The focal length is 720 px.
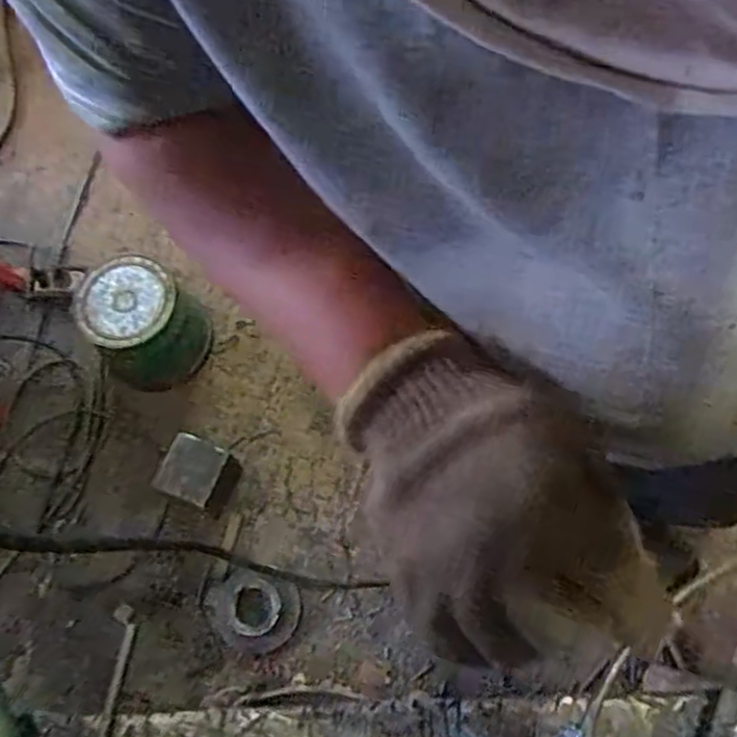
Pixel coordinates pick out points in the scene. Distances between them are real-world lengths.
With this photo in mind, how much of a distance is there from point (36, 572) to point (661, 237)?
48.08 inches

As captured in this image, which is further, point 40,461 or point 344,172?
point 40,461

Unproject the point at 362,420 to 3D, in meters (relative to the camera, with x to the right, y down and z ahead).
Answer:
(-0.003, 0.022, 0.309)

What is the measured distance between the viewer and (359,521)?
3.955 ft

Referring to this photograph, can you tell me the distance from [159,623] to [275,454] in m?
0.327

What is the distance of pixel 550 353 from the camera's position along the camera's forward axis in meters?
0.305

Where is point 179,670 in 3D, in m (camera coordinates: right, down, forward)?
(-0.288, 0.461, 1.103)

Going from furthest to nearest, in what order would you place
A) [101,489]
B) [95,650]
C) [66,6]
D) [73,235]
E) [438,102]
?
1. [73,235]
2. [101,489]
3. [95,650]
4. [66,6]
5. [438,102]

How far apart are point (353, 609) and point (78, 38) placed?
39.68 inches

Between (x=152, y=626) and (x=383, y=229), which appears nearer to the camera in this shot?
(x=383, y=229)

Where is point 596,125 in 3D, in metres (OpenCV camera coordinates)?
(0.072, -0.077, 0.230)

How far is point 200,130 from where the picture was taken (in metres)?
0.315

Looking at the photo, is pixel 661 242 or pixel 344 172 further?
pixel 344 172

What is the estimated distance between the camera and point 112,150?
1.445m

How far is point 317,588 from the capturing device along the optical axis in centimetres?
116.6

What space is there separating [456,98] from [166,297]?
1.028 meters

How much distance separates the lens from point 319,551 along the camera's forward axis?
119.3 cm

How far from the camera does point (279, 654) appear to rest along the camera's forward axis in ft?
3.673

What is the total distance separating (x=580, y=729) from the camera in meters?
0.298

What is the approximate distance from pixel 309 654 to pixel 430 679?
872mm

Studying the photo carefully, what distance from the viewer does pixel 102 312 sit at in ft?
3.873

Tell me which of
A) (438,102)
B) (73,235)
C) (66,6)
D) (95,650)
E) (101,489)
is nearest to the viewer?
(438,102)

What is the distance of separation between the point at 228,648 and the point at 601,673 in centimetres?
92.2
